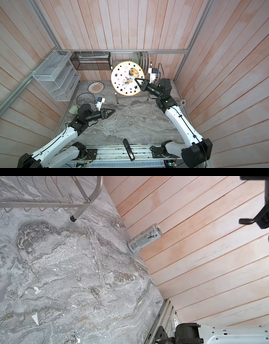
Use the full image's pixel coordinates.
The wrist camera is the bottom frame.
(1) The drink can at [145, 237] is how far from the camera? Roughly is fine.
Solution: Looking through the camera, the drink can at [145, 237] is about 644 millimeters away.
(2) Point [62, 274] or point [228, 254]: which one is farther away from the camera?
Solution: For point [62, 274] versus point [228, 254], the deeper object is point [228, 254].
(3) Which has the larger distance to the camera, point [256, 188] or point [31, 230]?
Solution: Given point [256, 188] and point [31, 230], the farther one from the lens is point [256, 188].
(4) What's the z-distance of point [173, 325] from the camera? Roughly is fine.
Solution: The depth of point [173, 325] is 685 millimeters.
